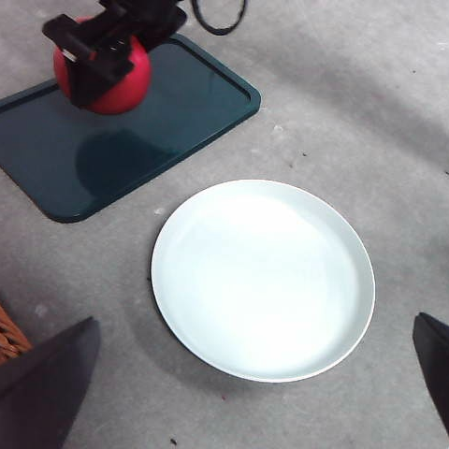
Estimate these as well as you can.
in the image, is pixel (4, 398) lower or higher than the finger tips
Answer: Lower.
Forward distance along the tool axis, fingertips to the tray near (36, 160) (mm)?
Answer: Around 281 millimetres.
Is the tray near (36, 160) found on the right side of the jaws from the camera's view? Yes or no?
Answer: No.
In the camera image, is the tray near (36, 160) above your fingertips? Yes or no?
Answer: Yes.
